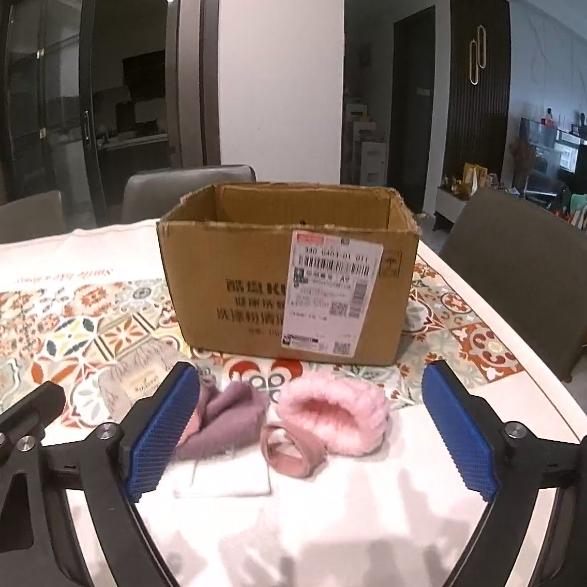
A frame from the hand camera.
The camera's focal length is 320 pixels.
**Give your best guess for how wide the white shipping label at [331, 292] is.**
7.5cm

**closer one? the open cardboard box at [233, 292] / the fluffy pink cuff at [336, 411]**
The fluffy pink cuff

**Which has the lower depth value, the white shipping label at [331, 292] or the flat white square at [228, 479]?**
The flat white square

**If I'm looking through this camera, how far away is the table at [357, 541]?**
16.6cm

